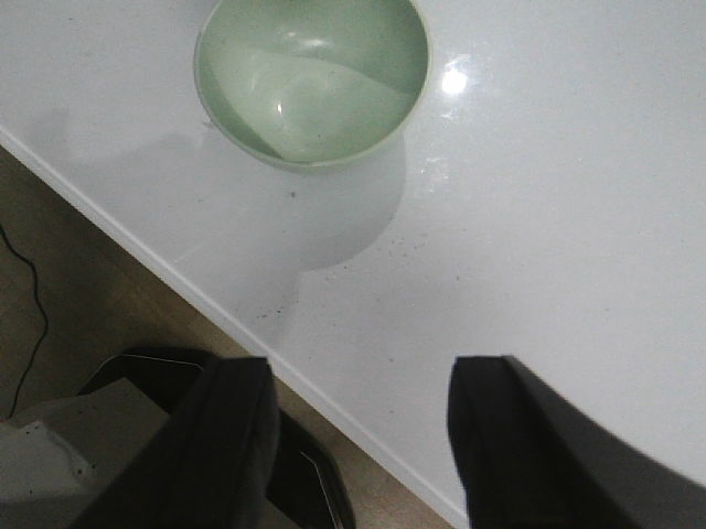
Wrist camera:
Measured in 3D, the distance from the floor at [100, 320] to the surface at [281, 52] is ninety-one centimetres.
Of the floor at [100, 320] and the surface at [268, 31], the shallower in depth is the surface at [268, 31].
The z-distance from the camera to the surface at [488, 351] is thirty-three centimetres.
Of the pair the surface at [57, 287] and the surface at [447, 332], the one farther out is the surface at [57, 287].
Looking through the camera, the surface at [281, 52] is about thirty-seven centimetres away.
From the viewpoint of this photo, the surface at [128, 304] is one hundred eleven centimetres away.
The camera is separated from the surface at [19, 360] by one hundred eight centimetres.
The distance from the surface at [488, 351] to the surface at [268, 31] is twenty-four centimetres.
